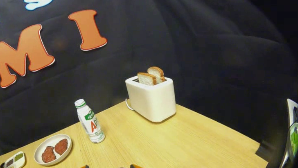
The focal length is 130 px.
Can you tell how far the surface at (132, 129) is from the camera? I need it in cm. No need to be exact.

Around 47 centimetres

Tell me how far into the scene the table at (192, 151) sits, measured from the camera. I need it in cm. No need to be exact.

Around 32 centimetres

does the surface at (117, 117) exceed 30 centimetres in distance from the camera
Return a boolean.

True

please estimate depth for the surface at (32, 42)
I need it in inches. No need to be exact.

Around 18 inches

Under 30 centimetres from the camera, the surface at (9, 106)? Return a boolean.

False

